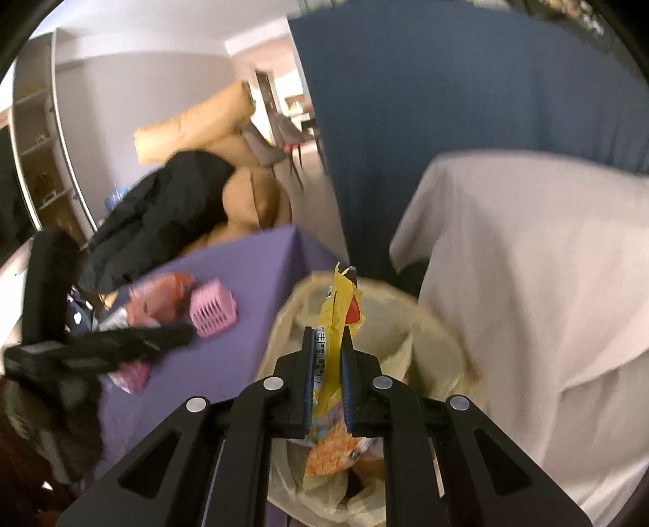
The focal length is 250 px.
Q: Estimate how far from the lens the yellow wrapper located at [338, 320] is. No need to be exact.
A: roughly 0.11 meters
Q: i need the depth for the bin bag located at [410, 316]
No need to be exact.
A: roughly 0.25 meters
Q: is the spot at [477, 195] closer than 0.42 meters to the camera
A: yes
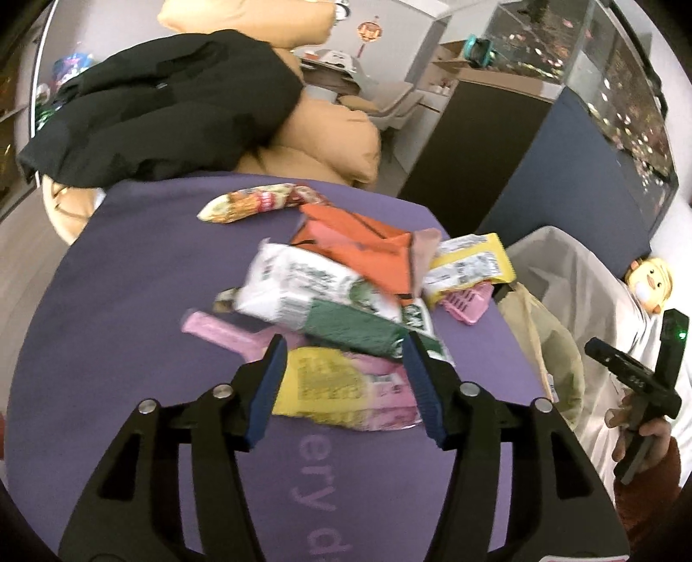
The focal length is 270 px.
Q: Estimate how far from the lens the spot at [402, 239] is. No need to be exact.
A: roughly 0.21 meters
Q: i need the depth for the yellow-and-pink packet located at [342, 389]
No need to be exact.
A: roughly 0.16 meters
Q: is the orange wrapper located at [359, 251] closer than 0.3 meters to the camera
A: yes
